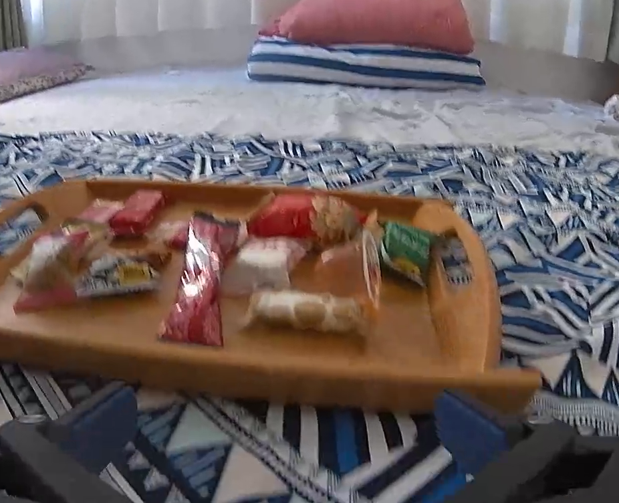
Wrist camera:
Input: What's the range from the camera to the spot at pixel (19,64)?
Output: approx. 134.8cm
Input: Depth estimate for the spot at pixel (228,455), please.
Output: approx. 20.3cm
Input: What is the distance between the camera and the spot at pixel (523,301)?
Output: approx. 32.3cm
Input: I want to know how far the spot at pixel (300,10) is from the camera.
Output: approx. 129.4cm
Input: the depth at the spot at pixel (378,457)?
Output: approx. 20.5cm
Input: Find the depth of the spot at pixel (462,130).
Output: approx. 83.8cm
